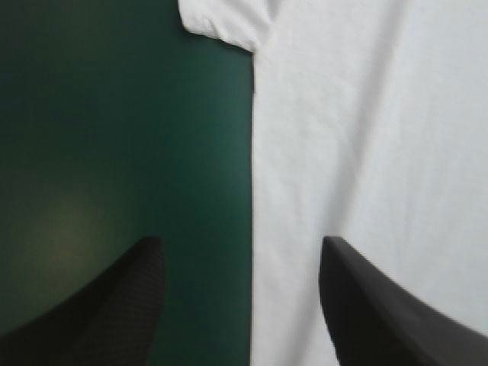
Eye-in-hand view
**Question:** Side offset from my fingertips to the T-shirt at <366, 152>? Say it as you would aloud.
**Answer:** right nine centimetres

**Question:** What is the Euclidean distance from the gripper fingertips to the sleeve at <225, 22>? Say it as you would aloud.
**Answer:** twenty-four centimetres

**Question:** Going 20 centimetres along the direction the fingers point: short of the T-shirt at <366, 152> still? (yes/no)
**Answer:** no

